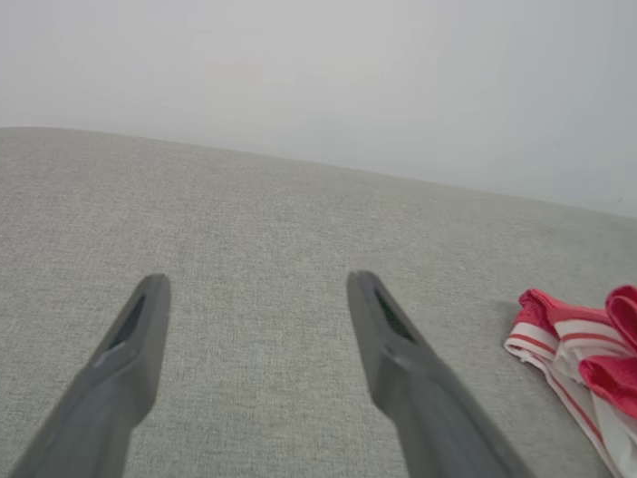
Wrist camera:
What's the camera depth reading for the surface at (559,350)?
0.271 m

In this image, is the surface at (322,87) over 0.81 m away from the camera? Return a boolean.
false

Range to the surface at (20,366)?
0.205 m

